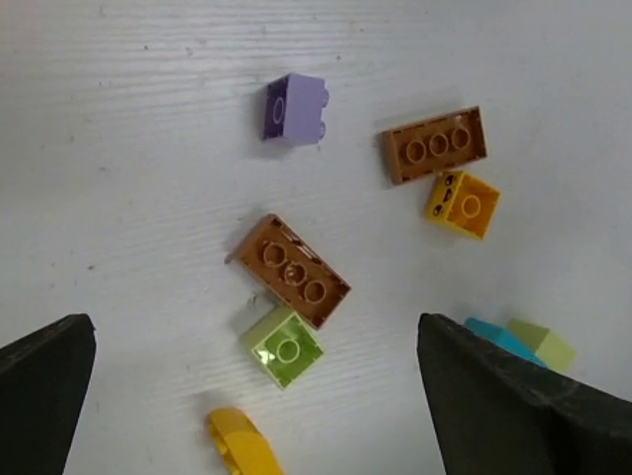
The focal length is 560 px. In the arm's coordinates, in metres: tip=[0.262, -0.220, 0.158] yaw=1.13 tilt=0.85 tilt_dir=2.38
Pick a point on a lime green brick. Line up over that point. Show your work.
Lime green brick: pixel (284, 343)
Spot straight below the gripper: (163, 272)
Error right in the image ~ 0.062 m
Error up in the image ~ -0.039 m
Image right, in the arm's axes = (cos(yaw), sin(yaw)) = (cos(1.13), sin(1.13)) = (0.427, 0.904)
Image up, in the arm's axes = (-sin(yaw), cos(yaw)) = (-0.904, 0.427)
Move = error right * image right + error up * image up = 0.062 * (0.427, 0.904) + (-0.039) * (-0.904, 0.427) = (0.062, 0.039) m
Goal = tip + move = (0.262, -0.220) + (0.062, 0.039) = (0.324, -0.181) m
Distance to move = sqrt(0.062**2 + 0.039**2) = 0.073 m
Lined up to begin with (within 0.02 m)? 0.073 >= 0.02, so no
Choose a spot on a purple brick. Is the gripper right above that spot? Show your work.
Purple brick: pixel (295, 98)
Spot straight below the gripper: (163, 272)
Error right in the image ~ 0.060 m
Error up in the image ~ 0.086 m
Image right, in the arm's axes = (cos(yaw), sin(yaw)) = (cos(1.13), sin(1.13)) = (0.427, 0.904)
Image up, in the arm's axes = (-sin(yaw), cos(yaw)) = (-0.904, 0.427)
Move = error right * image right + error up * image up = 0.060 * (0.427, 0.904) + 0.086 * (-0.904, 0.427) = (-0.052, 0.091) m
Goal = tip + move = (0.262, -0.220) + (-0.052, 0.091) = (0.210, -0.129) m
Distance to move = sqrt((-0.052)**2 + 0.091**2) = 0.105 m
Lined up (within 0.02 m)? 0.105 >= 0.02, so no
